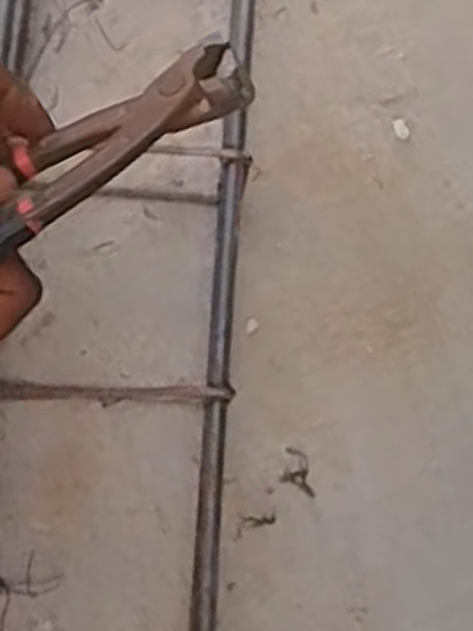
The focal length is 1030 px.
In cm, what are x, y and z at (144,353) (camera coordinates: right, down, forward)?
(-5.1, 2.1, 57.8)

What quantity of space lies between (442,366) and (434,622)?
0.451ft

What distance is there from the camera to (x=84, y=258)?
588 millimetres

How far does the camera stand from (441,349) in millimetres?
587

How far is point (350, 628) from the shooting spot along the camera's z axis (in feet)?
1.831

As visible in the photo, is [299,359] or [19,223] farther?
[299,359]

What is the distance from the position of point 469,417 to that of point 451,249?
9.7 cm

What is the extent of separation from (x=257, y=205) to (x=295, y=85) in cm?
7.8

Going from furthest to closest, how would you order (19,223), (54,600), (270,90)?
(270,90) > (54,600) > (19,223)

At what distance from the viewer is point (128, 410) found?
1.870 ft

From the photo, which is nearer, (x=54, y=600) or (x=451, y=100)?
(x=54, y=600)

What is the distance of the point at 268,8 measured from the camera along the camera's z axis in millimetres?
619

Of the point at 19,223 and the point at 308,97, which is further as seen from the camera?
the point at 308,97

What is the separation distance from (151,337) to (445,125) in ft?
0.709

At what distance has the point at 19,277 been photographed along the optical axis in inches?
15.67

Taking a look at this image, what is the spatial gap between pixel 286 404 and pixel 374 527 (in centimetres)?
8.1

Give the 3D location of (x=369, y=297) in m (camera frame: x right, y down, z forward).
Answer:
(0.076, -0.010, 0.591)

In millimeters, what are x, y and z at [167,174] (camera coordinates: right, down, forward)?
(-40, -82, 596)

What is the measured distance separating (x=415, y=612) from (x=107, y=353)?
0.216 meters

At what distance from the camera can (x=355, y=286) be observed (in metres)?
0.592

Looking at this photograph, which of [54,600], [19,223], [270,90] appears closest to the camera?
[19,223]

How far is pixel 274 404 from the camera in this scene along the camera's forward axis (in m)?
0.578

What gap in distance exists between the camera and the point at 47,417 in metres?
0.569
